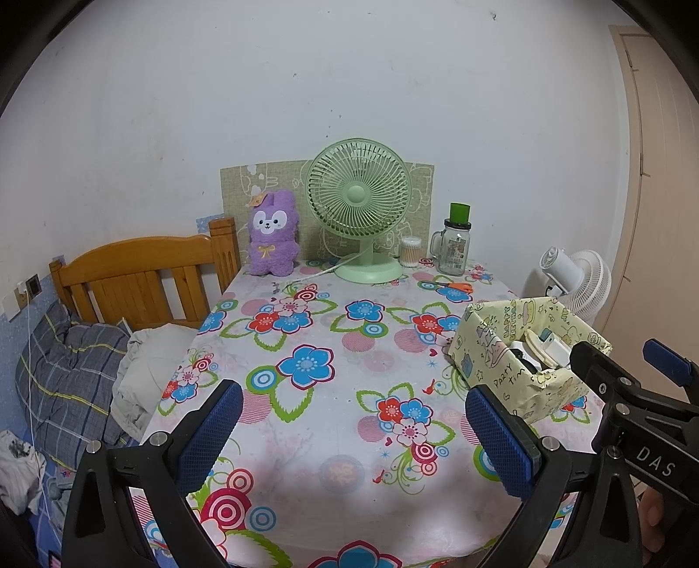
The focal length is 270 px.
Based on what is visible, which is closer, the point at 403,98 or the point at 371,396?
the point at 371,396

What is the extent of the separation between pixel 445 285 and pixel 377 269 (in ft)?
0.556

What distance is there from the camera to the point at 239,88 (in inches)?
19.53

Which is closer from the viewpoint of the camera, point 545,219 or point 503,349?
point 503,349

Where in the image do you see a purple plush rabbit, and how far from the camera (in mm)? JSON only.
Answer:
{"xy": [273, 234], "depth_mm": 622}

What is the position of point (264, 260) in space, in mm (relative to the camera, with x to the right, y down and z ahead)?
(-219, -113, 638)

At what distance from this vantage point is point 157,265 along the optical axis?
673 mm

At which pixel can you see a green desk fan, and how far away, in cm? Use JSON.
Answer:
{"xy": [358, 192], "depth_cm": 48.3}

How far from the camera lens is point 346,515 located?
0.638 feet

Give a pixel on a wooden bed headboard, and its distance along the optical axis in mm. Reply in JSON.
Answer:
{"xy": [136, 275], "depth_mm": 674}

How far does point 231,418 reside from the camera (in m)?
0.094

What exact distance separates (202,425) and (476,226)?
0.867 metres

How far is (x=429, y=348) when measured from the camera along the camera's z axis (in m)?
0.416

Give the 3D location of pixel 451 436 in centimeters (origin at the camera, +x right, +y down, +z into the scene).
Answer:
(11.5, 15.2, 27.2)

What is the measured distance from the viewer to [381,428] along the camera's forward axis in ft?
0.939

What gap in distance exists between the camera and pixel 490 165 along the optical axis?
2.170ft

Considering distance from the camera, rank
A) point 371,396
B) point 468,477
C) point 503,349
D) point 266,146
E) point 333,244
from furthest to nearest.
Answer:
point 333,244
point 266,146
point 371,396
point 503,349
point 468,477

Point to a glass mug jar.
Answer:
(455, 251)

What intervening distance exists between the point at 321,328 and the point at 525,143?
2.793 feet

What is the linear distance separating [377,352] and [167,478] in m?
0.375

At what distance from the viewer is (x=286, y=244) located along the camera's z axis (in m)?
0.643

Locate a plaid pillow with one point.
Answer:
(61, 372)
